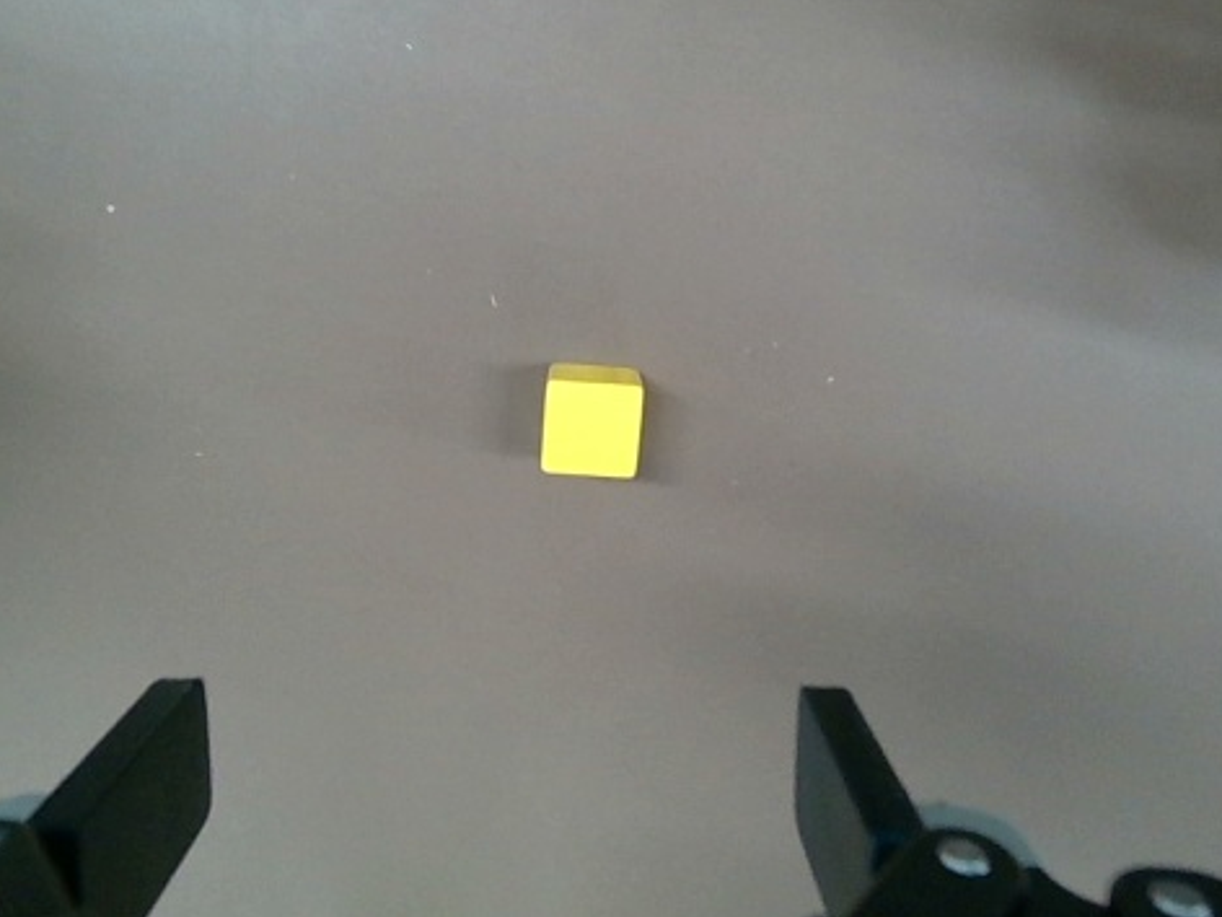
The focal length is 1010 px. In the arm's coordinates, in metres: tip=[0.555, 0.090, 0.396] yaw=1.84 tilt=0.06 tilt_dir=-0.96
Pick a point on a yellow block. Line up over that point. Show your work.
Yellow block: at (591, 405)
Going straight down, the gripper lands at: (593, 353)
Gap right in the picture ≈ 0.001 m
Gap up in the picture ≈ -0.020 m
Picture right, in the arm's axes = (cos(yaw), sin(yaw)) = (cos(1.84), sin(1.84)) = (-0.266, 0.964)
Picture up, in the arm's axes = (-sin(yaw), cos(yaw)) = (-0.964, -0.266)
Move = gap right × picture right + gap up × picture up = 0.001 × (-0.266, 0.964) + (-0.020) × (-0.964, -0.266) = (0.019, 0.006) m
Goal = tip + move = (0.555, 0.090) + (0.019, 0.006) = (0.574, 0.096) m
Distance to move = √(0.019² + 0.006²) = 0.01992 m
Lined up already (within 0.02 m)? 0.01992 < 0.02, so yes
